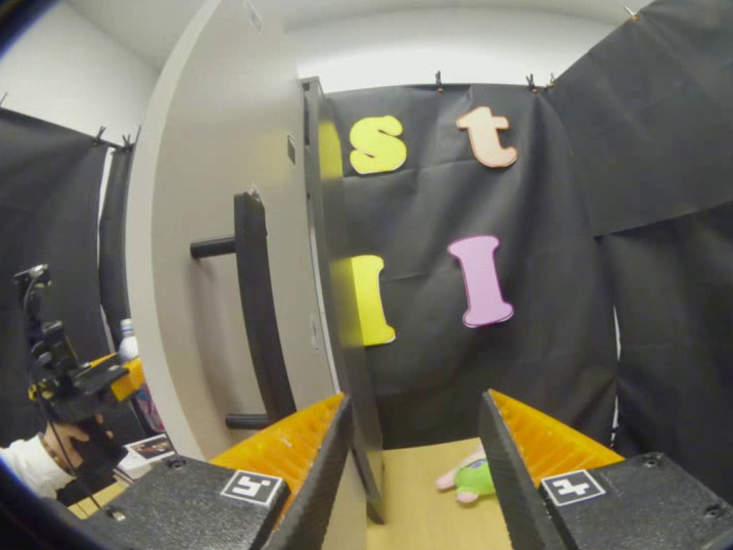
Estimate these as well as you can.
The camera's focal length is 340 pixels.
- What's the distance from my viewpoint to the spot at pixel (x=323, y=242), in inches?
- Roughly 18.5 in
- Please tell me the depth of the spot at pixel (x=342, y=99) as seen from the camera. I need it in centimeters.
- Roughly 116.1 cm
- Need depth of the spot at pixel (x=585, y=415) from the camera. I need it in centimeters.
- Roughly 91.7 cm
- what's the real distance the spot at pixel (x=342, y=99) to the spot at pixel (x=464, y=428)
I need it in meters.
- Roughly 1.499 m
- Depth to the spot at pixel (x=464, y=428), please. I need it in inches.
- Roughly 39.6 in
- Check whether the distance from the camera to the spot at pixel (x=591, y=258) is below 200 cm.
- Yes
